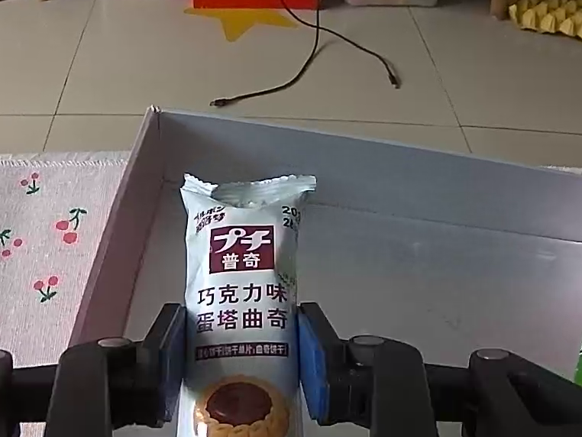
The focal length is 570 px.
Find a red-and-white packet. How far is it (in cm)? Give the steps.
Position in the image: (237, 412)
Edges: (188, 323), (296, 326)
Apparent size = sqrt((296 - 188)^2 + (326 - 323)^2) = 108 px
Actual size: about 2.5 cm
Depth = focal length * actual size / apparent size = 570 * 2.5 / 108 = 13.2 cm
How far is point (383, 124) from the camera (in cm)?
78.4
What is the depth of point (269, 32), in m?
0.912
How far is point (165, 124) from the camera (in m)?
0.229
